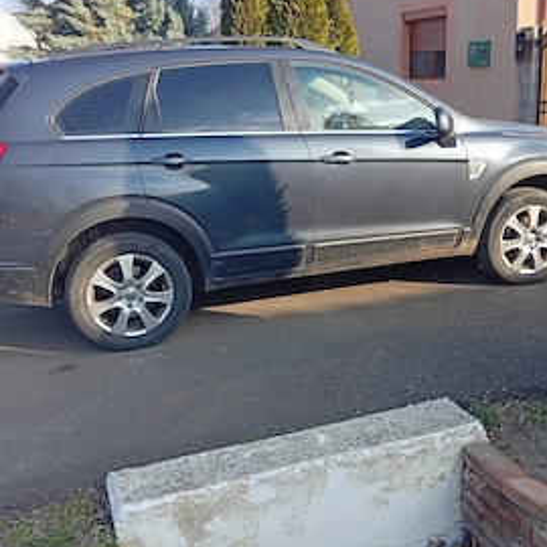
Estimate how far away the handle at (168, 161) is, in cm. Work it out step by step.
Edges: (150, 161), (186, 161)
Real size ~ 20.5 cm
Size in pixels = 186 - 150 = 36 px
Focal length ~ 630 px
Depth = focal length * real size / size in pixels = 630 * 20.5 / 36 = 358.8 cm
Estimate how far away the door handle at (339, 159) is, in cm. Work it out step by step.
Edges: (320, 158), (354, 158)
Real size ~ 20.7 cm
Size in pixels = 354 - 320 = 34 px
Depth = focal length * real size / size in pixels = 630 * 20.7 / 34 = 383.6 cm
